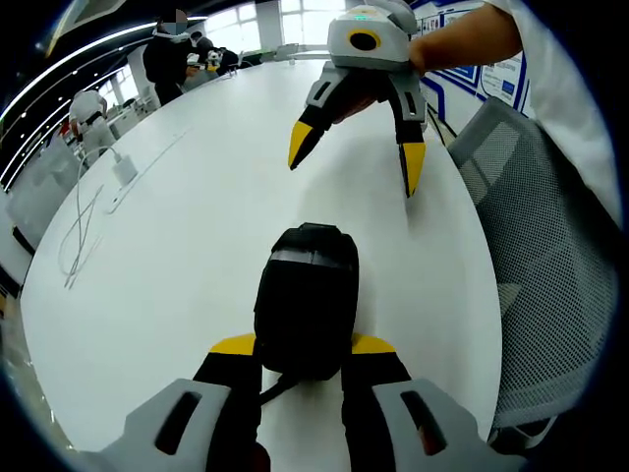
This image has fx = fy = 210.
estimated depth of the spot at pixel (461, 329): 5.3 in
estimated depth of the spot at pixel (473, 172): 10.5 in
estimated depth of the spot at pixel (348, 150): 11.4 in
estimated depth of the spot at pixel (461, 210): 8.4 in
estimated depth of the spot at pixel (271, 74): 31.3 in
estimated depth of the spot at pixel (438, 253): 7.1 in
